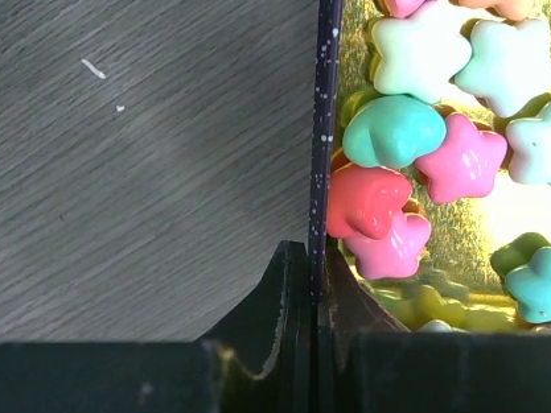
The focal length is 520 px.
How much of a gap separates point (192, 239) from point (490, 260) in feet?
0.367

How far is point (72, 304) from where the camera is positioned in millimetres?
219

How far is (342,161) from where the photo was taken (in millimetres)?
158

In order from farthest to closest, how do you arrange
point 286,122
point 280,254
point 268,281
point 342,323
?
1. point 286,122
2. point 280,254
3. point 268,281
4. point 342,323

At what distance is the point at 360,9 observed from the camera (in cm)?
15.3

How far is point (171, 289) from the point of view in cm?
21.2

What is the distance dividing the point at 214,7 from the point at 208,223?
0.082 meters

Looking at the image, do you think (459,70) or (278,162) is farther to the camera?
(278,162)

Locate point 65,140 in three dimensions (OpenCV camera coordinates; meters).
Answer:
(-0.081, -0.026, 0.208)

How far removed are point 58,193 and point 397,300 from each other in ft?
0.450

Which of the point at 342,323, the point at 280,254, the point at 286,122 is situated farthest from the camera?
the point at 286,122

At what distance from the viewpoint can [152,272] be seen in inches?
8.35

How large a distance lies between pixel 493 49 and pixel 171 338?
0.161 metres

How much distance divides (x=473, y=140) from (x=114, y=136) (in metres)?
0.134

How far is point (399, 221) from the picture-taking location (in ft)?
0.503

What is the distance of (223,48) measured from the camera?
195mm

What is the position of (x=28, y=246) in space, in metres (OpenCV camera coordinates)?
(-0.099, 0.016, 0.217)

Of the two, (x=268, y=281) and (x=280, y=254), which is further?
(x=280, y=254)

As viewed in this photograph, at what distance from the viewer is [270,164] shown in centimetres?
19.9

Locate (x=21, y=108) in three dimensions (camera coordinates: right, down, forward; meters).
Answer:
(-0.098, -0.038, 0.209)

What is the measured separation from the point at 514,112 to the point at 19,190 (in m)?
0.187

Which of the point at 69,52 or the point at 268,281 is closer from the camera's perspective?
the point at 268,281

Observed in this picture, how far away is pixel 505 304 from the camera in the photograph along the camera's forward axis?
17.7 cm
